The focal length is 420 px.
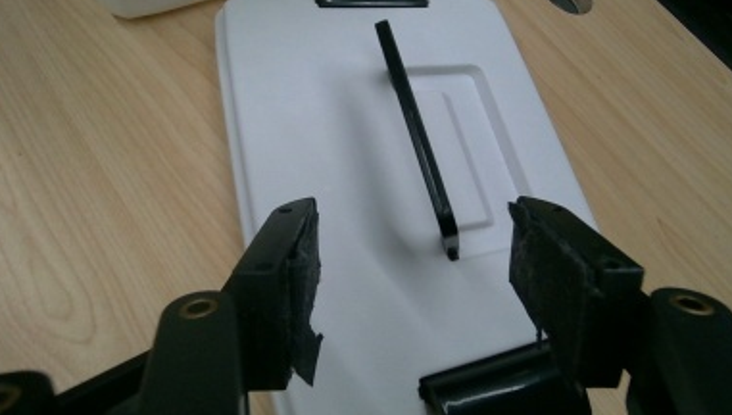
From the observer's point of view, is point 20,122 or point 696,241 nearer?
point 20,122

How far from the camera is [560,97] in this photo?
28.7 centimetres

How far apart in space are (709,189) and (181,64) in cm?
35.7

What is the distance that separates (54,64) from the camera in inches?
8.44

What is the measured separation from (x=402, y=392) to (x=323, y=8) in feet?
0.657

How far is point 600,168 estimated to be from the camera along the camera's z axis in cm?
27.1

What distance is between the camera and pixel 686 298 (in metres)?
0.065

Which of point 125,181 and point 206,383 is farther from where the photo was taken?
point 125,181

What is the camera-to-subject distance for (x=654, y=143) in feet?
0.956

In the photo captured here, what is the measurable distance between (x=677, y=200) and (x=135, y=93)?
0.341 metres

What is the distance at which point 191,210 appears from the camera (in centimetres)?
20.3

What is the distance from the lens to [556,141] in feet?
0.769

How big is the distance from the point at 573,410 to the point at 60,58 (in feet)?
0.960

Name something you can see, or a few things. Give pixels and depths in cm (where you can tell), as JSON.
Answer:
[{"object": "white lid", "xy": [358, 162], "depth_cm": 20.2}, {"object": "black handle", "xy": [415, 133]}]

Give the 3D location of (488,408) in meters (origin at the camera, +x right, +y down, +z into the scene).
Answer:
(0.048, 0.078, 0.161)

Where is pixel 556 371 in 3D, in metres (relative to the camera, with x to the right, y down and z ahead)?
(0.079, 0.068, 0.171)

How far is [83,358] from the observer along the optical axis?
0.172 metres
